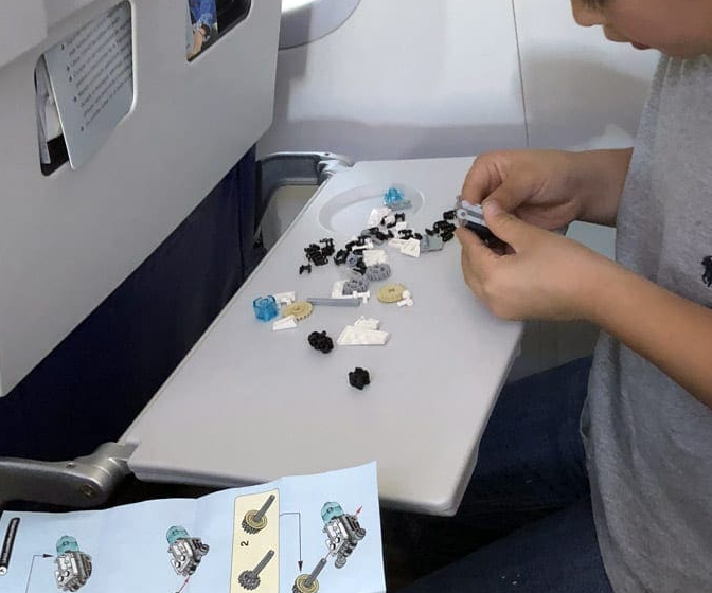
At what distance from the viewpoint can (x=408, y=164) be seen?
96 centimetres

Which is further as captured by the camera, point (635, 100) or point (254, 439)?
point (635, 100)

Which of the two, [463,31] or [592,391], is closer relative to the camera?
[592,391]

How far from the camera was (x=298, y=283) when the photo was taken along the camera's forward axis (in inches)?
31.3

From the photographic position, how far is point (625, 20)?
1.94 feet

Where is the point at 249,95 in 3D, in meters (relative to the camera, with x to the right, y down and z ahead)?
(-0.10, -0.18, 0.89)

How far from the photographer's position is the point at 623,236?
31.6 inches

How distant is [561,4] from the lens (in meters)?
0.99

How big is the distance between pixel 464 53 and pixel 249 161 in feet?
0.84

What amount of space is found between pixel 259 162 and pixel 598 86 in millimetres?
367

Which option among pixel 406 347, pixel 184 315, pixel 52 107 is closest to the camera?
pixel 52 107

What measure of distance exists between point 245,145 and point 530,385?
36 centimetres

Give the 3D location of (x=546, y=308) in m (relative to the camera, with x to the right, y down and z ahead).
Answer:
(0.13, 0.01, 0.67)

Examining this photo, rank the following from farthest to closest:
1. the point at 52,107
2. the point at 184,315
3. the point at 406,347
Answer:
the point at 184,315 → the point at 406,347 → the point at 52,107

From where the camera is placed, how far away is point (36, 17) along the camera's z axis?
0.49m

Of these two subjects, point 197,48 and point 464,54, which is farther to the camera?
point 464,54

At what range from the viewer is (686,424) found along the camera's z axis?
705 millimetres

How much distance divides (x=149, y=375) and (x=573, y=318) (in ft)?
1.24

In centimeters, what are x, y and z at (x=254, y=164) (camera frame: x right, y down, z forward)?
(-10, -14, 103)

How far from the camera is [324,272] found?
2.65 feet

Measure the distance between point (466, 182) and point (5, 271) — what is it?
0.39 m

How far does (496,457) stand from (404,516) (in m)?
0.21

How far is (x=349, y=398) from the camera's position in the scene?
0.66 meters
